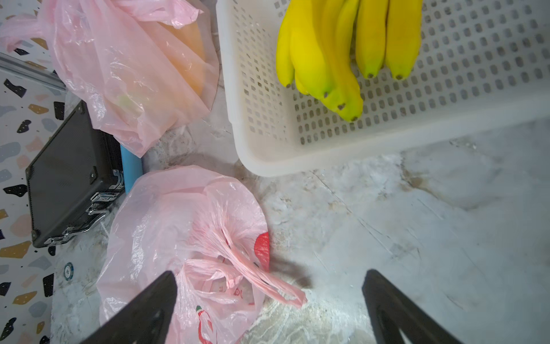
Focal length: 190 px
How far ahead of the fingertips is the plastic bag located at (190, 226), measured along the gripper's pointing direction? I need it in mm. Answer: About 198 millimeters.
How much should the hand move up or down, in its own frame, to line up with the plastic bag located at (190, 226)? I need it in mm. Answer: Down 144 millimeters.
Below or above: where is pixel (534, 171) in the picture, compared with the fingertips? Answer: Above.
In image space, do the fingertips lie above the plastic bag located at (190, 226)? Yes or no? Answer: No.
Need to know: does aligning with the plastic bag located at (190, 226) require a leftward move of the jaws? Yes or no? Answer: Yes.
